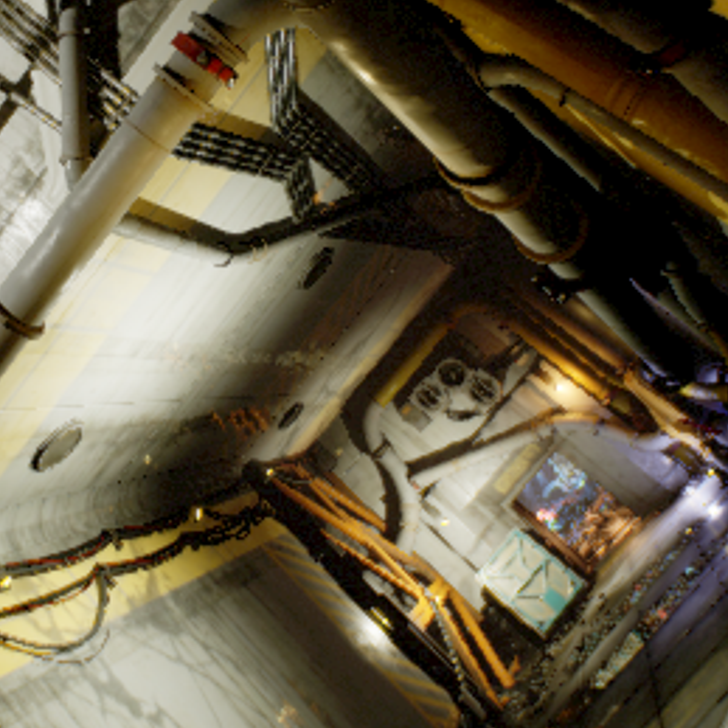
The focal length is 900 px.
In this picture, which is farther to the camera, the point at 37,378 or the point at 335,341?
the point at 335,341

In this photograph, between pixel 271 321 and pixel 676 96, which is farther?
pixel 271 321

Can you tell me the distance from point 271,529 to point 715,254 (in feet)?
37.2

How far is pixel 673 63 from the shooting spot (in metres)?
4.38

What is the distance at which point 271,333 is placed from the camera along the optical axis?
619 inches

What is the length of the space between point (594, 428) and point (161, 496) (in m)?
11.7

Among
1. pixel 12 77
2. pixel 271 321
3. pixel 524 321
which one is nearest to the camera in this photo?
pixel 12 77

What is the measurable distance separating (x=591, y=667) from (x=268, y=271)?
9273 millimetres

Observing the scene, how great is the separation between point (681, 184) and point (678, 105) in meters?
2.43

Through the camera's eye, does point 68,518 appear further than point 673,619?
No

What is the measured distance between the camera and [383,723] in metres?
16.0

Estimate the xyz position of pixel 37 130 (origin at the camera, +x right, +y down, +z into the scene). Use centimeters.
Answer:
(-314, -224, 809)

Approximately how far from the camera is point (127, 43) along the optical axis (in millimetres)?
7880

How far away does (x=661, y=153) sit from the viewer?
6.82 m

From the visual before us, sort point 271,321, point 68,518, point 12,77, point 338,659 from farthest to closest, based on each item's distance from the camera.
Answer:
point 338,659, point 271,321, point 68,518, point 12,77

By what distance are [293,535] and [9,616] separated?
9526 millimetres

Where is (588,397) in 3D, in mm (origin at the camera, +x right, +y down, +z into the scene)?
(5277, 588, 24303)

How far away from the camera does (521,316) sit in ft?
80.2

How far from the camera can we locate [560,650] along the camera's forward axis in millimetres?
21608

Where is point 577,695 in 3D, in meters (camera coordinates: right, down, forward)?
(3.26, 5.24, 17.18)

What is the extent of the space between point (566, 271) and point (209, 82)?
372 centimetres

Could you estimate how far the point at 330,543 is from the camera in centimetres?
2097

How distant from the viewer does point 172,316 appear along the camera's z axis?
11648mm
